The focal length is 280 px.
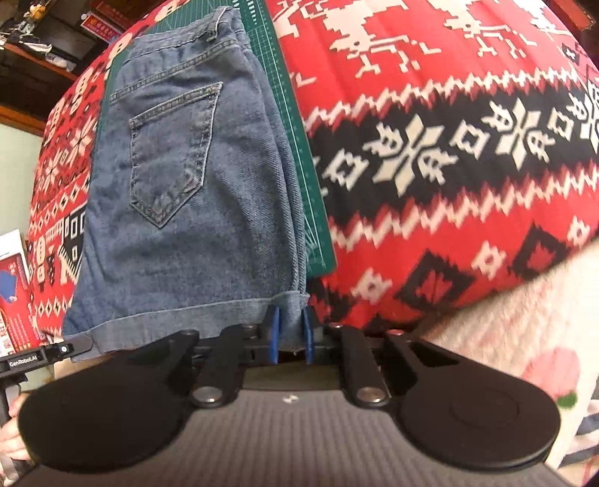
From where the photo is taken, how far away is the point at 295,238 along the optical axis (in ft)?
0.577

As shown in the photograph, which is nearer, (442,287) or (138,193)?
(442,287)

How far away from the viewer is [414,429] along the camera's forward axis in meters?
0.042

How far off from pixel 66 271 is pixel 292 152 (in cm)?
37.3

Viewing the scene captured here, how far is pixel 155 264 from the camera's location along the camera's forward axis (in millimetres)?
206

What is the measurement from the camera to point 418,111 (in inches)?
6.70

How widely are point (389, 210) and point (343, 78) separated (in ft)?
0.380

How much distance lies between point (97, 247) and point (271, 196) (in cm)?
20.1

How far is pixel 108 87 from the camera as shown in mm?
335

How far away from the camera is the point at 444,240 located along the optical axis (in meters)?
0.159

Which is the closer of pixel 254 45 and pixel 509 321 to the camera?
pixel 509 321

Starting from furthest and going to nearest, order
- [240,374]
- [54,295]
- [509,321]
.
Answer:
1. [54,295]
2. [509,321]
3. [240,374]

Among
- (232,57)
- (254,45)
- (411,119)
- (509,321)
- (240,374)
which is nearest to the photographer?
(240,374)

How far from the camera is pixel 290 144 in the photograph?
0.659 feet

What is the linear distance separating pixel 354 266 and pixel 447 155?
0.101 meters

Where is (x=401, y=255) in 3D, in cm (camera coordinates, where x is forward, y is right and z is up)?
(16.8, 7.1, -0.5)

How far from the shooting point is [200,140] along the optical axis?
19.0cm

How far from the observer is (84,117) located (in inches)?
14.03

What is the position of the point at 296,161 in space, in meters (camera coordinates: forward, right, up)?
(0.198, 0.004, 0.063)

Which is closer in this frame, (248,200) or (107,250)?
(248,200)

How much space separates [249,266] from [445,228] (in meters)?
0.129

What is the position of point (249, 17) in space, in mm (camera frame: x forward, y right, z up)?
(237, -46, 263)

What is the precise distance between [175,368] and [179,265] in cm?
14.0
